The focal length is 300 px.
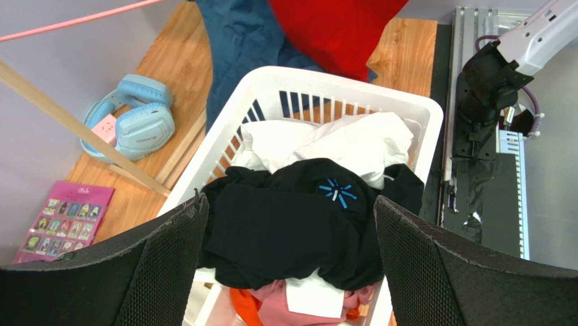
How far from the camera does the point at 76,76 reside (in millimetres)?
615

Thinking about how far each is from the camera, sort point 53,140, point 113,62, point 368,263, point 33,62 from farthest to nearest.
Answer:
point 113,62 → point 53,140 → point 33,62 → point 368,263

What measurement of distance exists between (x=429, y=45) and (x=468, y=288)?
73.3 cm

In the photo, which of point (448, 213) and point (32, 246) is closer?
point (448, 213)

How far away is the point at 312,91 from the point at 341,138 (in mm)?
138

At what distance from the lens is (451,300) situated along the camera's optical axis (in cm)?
7.6

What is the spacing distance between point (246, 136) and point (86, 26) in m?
0.439

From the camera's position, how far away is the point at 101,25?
2.123 ft

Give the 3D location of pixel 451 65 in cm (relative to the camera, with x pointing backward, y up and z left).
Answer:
(-64.5, 21.4, -35.7)

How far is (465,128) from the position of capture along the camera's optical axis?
0.551 metres

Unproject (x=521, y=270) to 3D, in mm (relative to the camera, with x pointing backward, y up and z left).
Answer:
(-61, -23, -49)

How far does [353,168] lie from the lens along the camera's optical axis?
1.212 feet

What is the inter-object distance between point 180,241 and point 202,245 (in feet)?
1.031

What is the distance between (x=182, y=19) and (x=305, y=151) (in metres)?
0.654

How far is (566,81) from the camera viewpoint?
1.906 ft

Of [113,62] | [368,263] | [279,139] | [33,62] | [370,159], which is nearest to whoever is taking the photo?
[368,263]

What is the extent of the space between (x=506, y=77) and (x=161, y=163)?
2.068 feet

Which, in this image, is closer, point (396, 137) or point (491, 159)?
point (396, 137)

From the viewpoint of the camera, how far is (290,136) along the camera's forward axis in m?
0.503

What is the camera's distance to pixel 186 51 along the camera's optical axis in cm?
76.4

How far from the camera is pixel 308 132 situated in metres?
0.514

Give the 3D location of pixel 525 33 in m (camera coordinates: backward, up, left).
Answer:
(-0.410, 0.181, -0.331)

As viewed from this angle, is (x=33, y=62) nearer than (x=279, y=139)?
No
